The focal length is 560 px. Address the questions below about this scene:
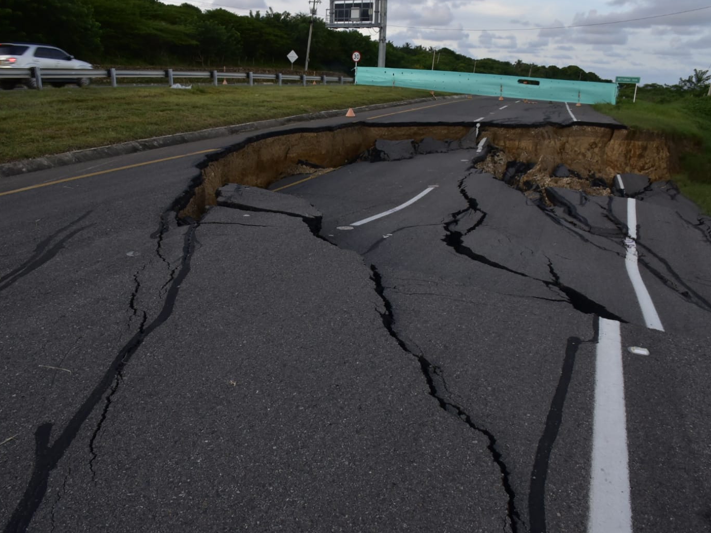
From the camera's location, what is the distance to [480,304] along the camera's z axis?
4747mm

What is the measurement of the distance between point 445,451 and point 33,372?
2.43 m

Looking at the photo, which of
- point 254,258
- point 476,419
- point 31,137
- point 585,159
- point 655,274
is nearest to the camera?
point 476,419

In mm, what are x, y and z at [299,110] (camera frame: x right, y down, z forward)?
(-1784, -4902, 17569)

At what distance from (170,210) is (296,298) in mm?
3094

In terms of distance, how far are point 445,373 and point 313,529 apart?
1.51 m

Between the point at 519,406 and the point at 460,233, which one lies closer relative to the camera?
the point at 519,406

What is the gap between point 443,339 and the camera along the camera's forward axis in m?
4.02

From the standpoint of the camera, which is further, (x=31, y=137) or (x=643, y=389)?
(x=31, y=137)

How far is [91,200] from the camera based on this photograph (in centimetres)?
710

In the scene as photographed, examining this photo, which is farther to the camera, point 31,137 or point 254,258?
point 31,137

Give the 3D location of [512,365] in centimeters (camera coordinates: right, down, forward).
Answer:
(103, 65, 370)

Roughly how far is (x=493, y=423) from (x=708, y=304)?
406 centimetres

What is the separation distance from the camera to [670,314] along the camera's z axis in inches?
205

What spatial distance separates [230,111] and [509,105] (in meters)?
15.2

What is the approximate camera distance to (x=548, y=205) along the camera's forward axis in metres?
10.7

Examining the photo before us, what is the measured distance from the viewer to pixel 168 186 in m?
7.88

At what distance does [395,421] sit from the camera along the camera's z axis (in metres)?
3.02

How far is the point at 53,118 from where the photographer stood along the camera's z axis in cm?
1209

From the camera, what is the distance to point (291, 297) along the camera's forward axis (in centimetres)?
450

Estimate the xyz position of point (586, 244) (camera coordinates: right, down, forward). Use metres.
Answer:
(3.12, -0.30, 7.72)

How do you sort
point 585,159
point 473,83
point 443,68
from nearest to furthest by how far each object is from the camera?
point 585,159 → point 473,83 → point 443,68

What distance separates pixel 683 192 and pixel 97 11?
129ft
